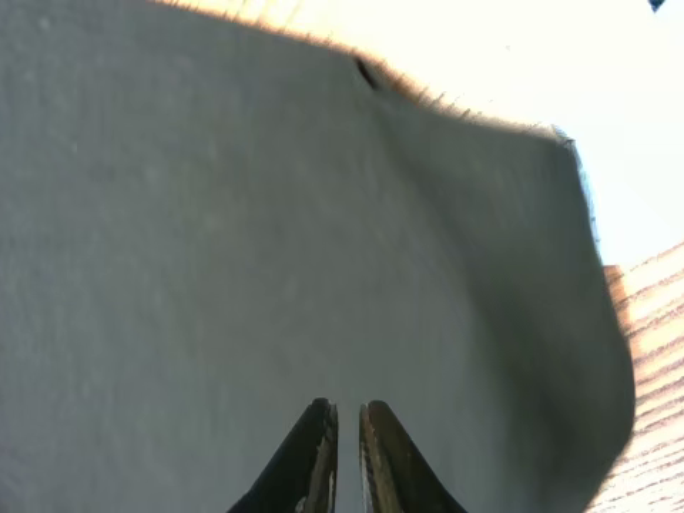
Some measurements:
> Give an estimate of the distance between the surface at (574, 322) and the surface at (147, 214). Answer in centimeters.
The real-world distance between the surface at (574, 322) and the surface at (147, 214) is approximately 18.4 cm.
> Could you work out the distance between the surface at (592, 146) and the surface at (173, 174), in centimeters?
The distance separating the surface at (592, 146) and the surface at (173, 174) is roughly 16.4 cm.
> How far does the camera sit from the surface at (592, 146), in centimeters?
The surface at (592, 146) appears at a camera distance of 13.0 cm.
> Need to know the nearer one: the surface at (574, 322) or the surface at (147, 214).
Looking at the surface at (574, 322) and the surface at (147, 214), what sits nearer the lens is the surface at (574, 322).
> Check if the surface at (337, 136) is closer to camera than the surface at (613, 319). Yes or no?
No
